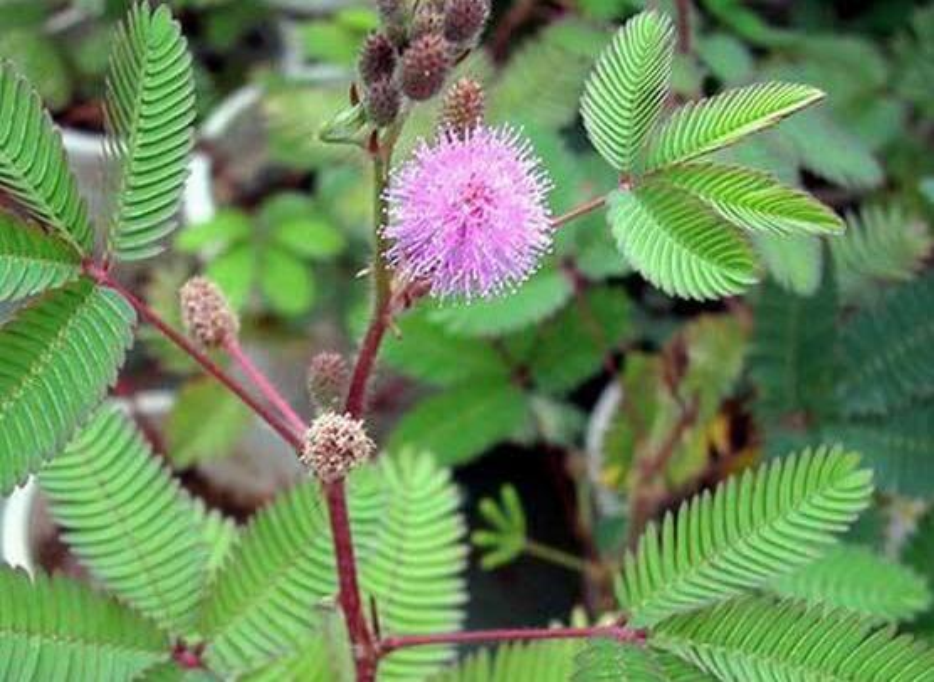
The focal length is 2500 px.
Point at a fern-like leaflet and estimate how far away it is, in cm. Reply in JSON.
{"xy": [741, 533], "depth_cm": 30.9}
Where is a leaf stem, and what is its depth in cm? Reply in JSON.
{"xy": [511, 637], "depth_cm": 31.4}
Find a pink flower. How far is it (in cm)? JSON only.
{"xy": [469, 214], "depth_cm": 28.4}
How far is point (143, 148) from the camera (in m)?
0.29
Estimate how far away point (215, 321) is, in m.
0.32
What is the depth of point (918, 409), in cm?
41.0
